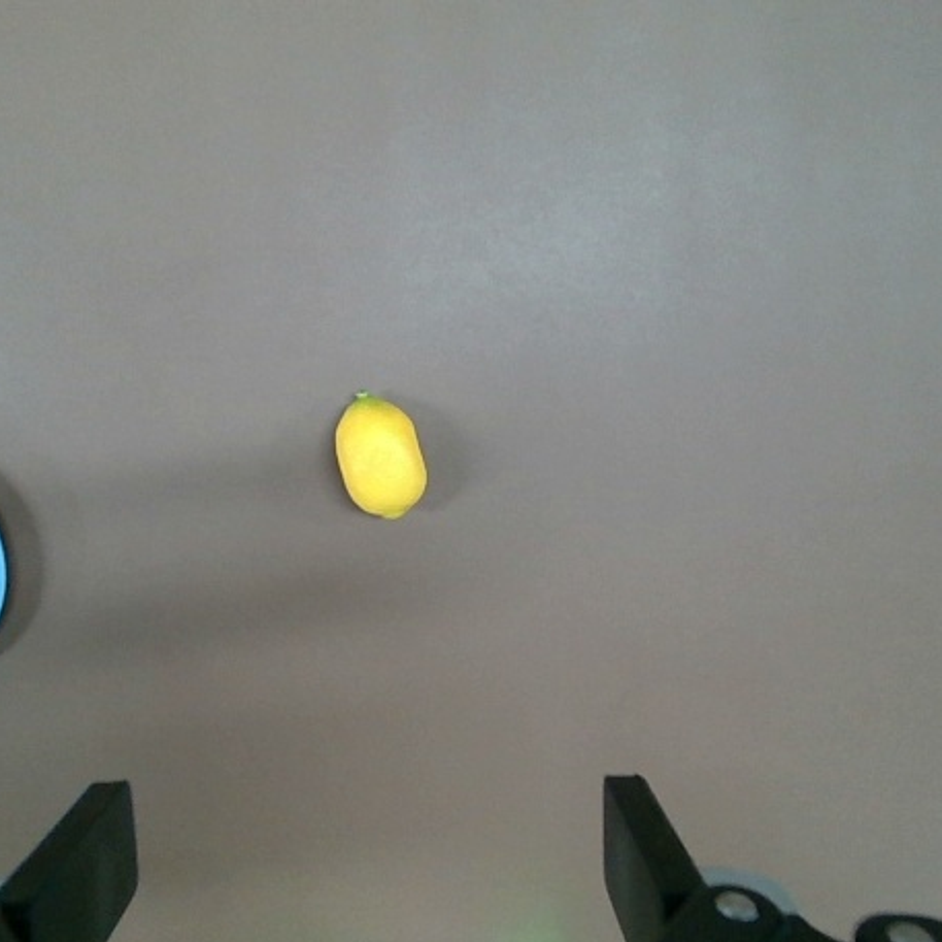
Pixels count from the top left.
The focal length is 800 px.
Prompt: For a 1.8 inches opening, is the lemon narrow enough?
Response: No

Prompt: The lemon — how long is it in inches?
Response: 3.7

